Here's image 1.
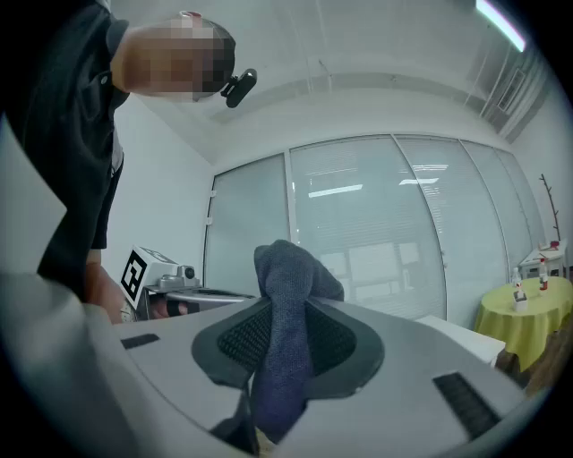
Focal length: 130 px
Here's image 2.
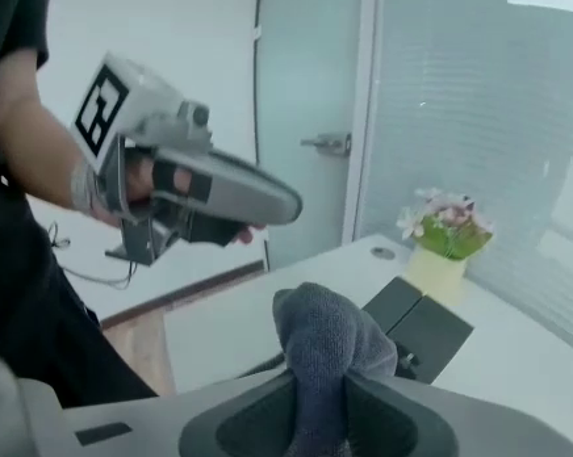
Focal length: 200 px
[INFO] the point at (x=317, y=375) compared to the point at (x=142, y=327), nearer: The point at (x=317, y=375).
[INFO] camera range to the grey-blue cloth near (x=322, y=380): 7.8 cm.
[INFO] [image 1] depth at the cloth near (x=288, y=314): 9.5 cm.
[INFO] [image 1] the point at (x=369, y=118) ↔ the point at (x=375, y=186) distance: 89.8 cm.
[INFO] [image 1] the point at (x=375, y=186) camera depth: 92.3 cm.
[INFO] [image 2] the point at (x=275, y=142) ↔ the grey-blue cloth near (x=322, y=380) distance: 122.6 cm.
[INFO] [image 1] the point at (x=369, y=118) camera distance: 109.1 cm.
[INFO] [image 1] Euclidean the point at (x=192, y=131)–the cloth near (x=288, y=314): 196.6 cm.
